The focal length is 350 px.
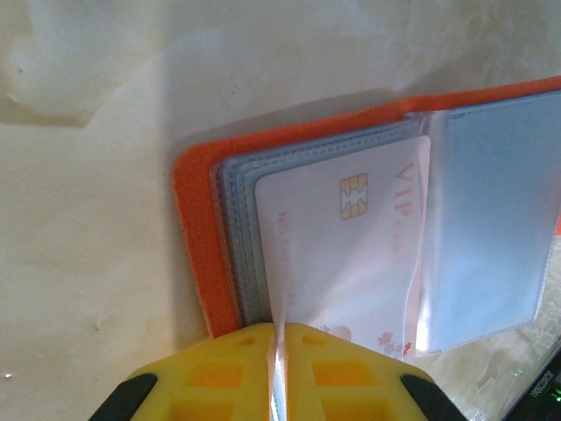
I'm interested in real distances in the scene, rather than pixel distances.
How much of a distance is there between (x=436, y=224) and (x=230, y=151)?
73mm

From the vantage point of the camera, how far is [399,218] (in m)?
0.098

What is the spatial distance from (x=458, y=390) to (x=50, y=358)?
8.83 inches

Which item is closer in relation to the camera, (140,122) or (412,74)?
(140,122)

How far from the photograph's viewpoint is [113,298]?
0.234ft

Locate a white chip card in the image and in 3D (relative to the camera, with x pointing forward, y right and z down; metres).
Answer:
(342, 238), at (0.090, 0.018, 0.006)

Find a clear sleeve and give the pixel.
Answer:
(280, 303)

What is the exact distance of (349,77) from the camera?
0.308ft

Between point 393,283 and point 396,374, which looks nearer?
point 396,374

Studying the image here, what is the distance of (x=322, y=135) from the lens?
0.281 ft

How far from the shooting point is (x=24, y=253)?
0.198 ft

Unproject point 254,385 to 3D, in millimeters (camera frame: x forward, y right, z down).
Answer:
(61, -4, 30)

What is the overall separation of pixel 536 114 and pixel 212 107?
98 millimetres

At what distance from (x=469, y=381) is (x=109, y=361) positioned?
22.5 cm

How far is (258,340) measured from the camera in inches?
3.08

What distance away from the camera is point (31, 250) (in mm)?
61

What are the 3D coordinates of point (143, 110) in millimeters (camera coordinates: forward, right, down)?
(66, -25, -20)

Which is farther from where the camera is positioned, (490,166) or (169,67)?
(490,166)

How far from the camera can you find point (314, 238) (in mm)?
85
